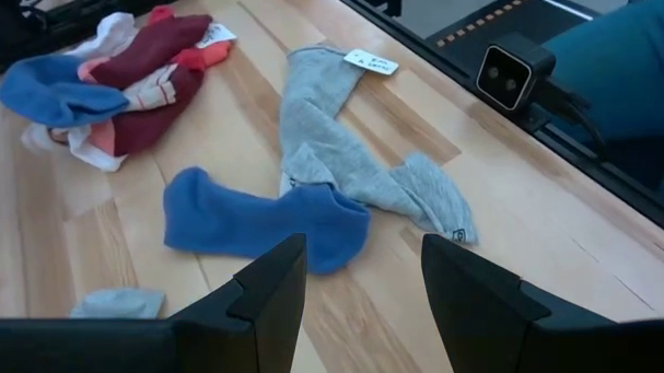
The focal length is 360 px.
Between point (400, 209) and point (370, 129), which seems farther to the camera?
point (370, 129)

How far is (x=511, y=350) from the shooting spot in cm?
6.1

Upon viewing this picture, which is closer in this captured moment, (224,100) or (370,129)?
(370,129)

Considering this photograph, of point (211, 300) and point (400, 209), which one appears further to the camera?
point (400, 209)

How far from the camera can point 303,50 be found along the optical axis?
0.357 meters

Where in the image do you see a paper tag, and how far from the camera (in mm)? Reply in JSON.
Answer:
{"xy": [371, 61], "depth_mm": 352}

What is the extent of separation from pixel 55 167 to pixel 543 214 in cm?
42.7

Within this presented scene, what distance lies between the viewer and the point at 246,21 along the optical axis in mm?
442

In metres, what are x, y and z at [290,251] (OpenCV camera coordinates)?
(-0.010, 0.016, 0.088)

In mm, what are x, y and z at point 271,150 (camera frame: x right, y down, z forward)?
(-53, -32, 316)

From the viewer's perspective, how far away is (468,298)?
0.247 feet

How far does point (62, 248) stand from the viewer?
0.285 m

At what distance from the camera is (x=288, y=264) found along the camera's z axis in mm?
80

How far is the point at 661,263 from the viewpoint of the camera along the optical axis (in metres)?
0.220

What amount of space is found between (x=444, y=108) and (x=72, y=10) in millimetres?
512

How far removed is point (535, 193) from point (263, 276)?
9.78 inches

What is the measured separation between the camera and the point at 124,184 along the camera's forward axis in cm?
31.6

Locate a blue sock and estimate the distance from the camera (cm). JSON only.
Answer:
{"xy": [259, 219], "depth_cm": 25.1}

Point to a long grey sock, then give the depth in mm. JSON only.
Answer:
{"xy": [341, 151], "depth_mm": 280}

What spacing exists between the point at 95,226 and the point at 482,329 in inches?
12.54
